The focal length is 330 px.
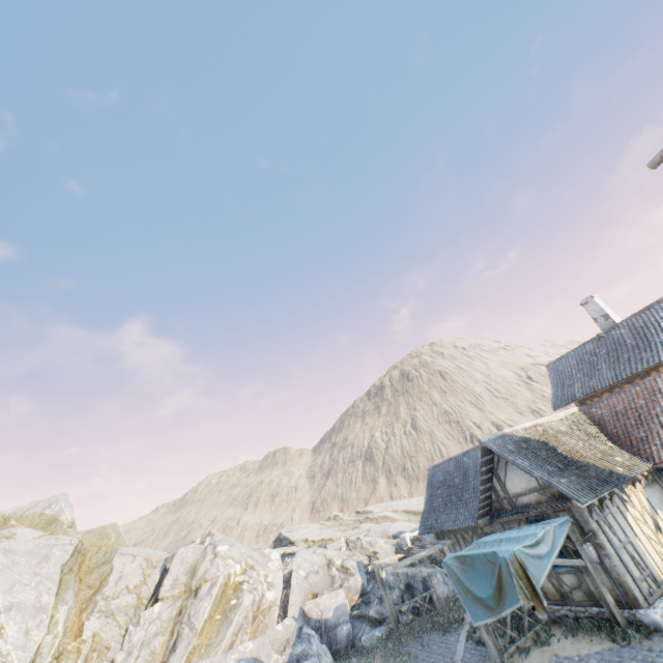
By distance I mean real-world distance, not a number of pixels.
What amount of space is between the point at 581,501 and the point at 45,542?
25.7m

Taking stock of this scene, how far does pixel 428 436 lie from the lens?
76312 mm

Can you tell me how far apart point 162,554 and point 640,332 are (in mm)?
32529

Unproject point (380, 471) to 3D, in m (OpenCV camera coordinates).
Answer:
(11.27, 32.15, 75.94)

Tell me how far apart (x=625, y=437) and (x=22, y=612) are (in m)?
27.8

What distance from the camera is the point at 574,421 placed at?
53.8 ft

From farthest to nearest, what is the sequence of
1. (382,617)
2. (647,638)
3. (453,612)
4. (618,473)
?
(382,617)
(453,612)
(618,473)
(647,638)

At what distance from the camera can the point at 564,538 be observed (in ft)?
35.5

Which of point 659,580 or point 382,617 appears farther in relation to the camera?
point 382,617

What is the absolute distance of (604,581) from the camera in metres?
10.8

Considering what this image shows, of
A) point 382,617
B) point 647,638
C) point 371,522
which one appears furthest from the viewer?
point 371,522

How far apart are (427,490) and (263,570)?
10.9 m

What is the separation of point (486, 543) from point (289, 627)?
10.7 m

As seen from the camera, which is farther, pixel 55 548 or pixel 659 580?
pixel 55 548

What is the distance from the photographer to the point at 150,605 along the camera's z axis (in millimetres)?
18500

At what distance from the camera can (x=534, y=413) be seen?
2697 inches

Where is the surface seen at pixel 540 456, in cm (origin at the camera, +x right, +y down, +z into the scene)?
(831, 497, 1320)

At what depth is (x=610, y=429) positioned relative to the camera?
611 inches

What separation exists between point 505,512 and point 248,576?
575 inches

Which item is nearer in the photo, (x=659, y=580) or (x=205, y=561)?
(x=659, y=580)

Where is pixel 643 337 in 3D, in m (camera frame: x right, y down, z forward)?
(17.30, 0.32, 18.36)

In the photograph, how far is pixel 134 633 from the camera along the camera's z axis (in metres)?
16.3

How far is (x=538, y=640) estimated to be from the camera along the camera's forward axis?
10898mm
